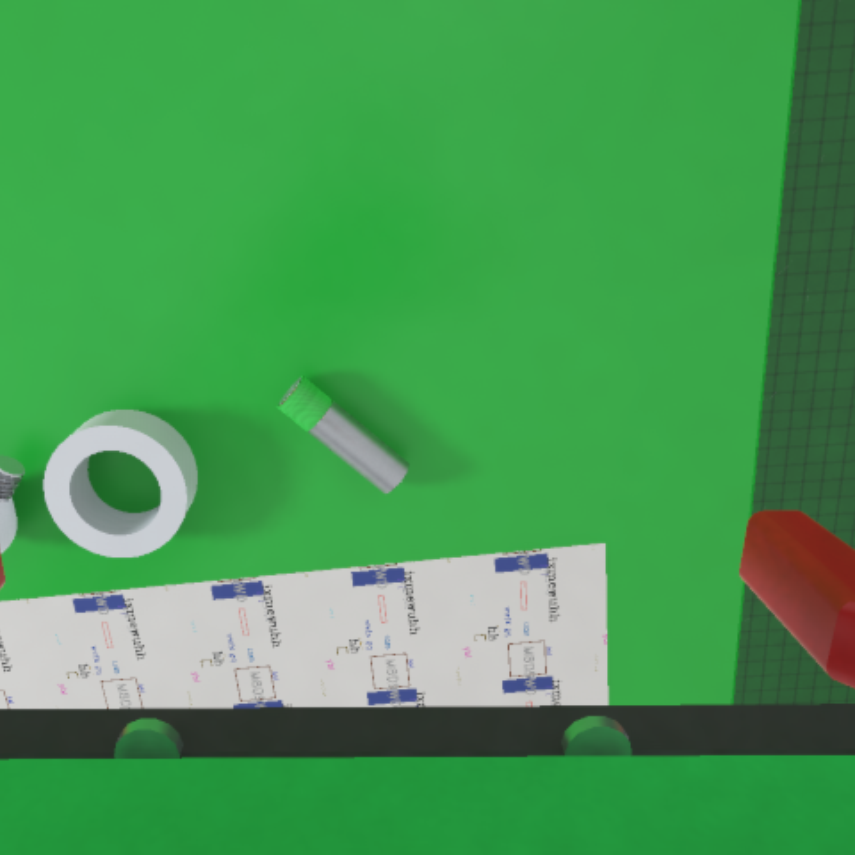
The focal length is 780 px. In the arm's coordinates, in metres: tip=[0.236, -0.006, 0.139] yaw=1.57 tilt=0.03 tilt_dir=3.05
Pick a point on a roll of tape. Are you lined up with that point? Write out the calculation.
Roll of tape: at (98, 515)
Where the gripper would land: (364, 325)
Error right in the picture ≈ -0.098 m
Error up in the picture ≈ -0.066 m
Picture right, in the arm's axes = (cos(yaw), sin(yaw)) = (cos(1.57), sin(1.57)) = (0.001, 1.000)
Picture up, in the arm's axes = (-sin(yaw), cos(yaw)) = (-1.000, 0.001)
Move = error right * picture right + error up * picture up = -0.098 * (0.001, 1.000) + (-0.066) * (-1.000, 0.001) = (0.066, -0.098) m
Goal = tip + move = (0.236, -0.006) + (0.066, -0.098) = (0.302, -0.104) m
Distance to move = sqrt(0.066^2 + (-0.098)^2) = 0.118 m
Lined up (within 0.02 m)? 0.118 >= 0.02, so no
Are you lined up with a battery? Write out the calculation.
Battery: at (344, 435)
Where the gripper would land: (364, 325)
Error right in the picture ≈ -0.008 m
Error up in the picture ≈ -0.035 m
Picture right, in the arm's axes = (cos(yaw), sin(yaw)) = (cos(1.57), sin(1.57)) = (0.001, 1.000)
Picture up, in the arm's axes = (-sin(yaw), cos(yaw)) = (-1.000, 0.001)
Move = error right * picture right + error up * picture up = -0.008 * (0.001, 1.000) + (-0.035) * (-1.000, 0.001) = (0.035, -0.008) m
Goal = tip + move = (0.236, -0.006) + (0.035, -0.008) = (0.271, -0.014) m
Distance to move = sqrt(0.035^2 + (-0.008)^2) = 0.036 m
Lined up (within 0.02 m)? 0.036 >= 0.02, so no
